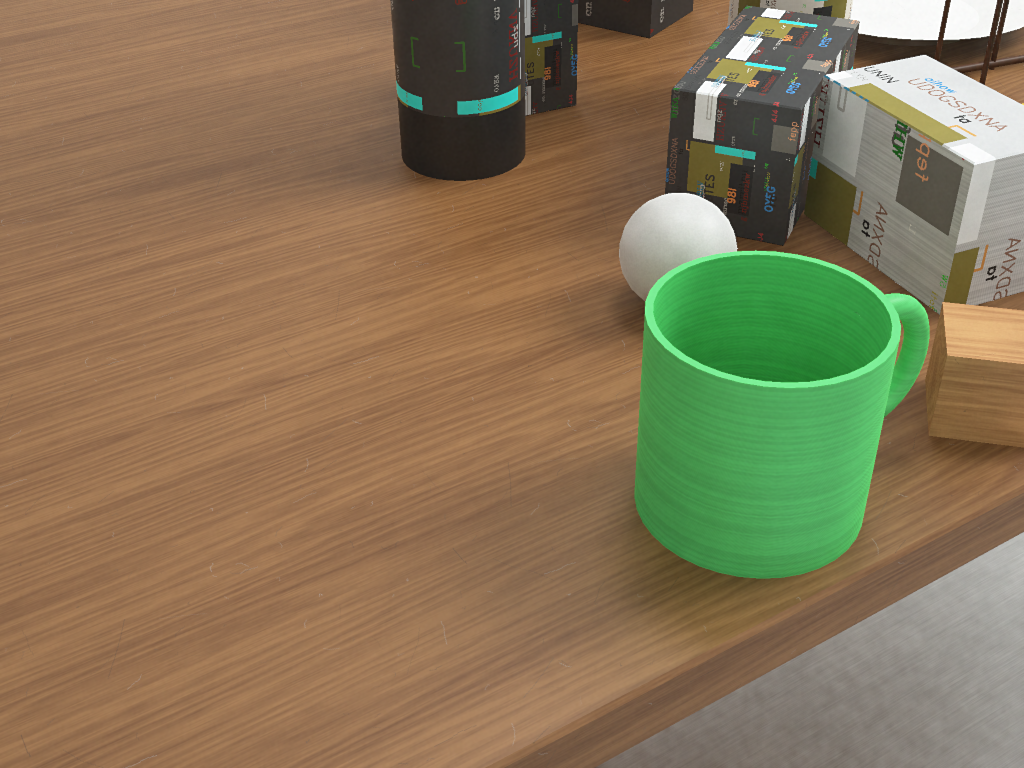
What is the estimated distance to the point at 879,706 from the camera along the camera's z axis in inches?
48.95

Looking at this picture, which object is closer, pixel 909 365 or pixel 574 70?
pixel 909 365

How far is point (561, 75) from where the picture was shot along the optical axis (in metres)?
0.80

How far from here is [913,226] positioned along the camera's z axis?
0.60 meters

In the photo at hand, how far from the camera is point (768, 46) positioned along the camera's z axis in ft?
2.24

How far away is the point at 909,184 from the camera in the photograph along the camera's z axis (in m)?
0.60

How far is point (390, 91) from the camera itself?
83.7cm

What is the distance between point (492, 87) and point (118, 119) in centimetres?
26.8

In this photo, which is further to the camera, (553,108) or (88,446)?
(553,108)

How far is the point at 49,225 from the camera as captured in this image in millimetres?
691

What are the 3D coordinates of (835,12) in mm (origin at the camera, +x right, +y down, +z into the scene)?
(197, -226, 753)

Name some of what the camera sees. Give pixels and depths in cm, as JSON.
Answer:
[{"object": "mug", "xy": [764, 441], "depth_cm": 42.3}]

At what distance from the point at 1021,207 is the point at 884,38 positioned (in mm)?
338

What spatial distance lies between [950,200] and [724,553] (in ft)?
0.74

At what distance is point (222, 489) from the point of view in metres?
0.51

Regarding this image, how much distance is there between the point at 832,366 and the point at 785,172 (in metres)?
0.18

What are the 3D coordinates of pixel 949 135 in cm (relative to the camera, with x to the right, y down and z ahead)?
(20.5, -11.6, 57.8)

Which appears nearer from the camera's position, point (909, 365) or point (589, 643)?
point (589, 643)
